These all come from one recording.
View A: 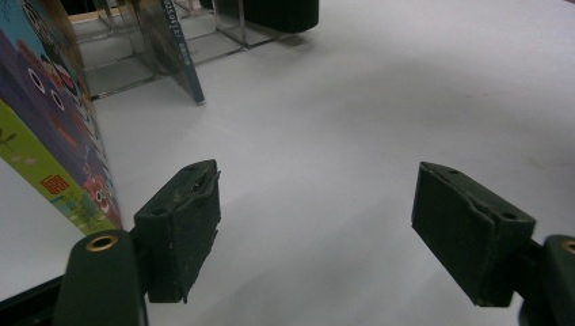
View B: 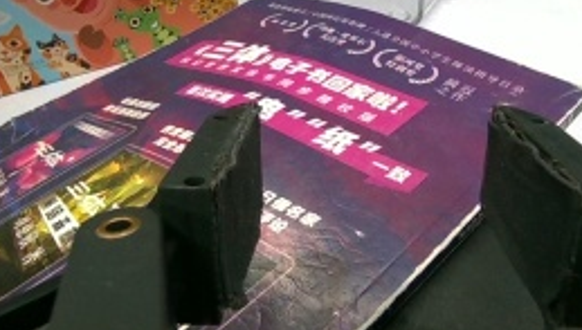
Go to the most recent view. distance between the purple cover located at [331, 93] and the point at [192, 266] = 12 cm.
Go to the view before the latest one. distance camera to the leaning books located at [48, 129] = 12 cm.
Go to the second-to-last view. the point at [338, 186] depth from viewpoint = 20 cm.
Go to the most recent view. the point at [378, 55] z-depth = 20 cm.
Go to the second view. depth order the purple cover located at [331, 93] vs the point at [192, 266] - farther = The purple cover located at [331, 93].
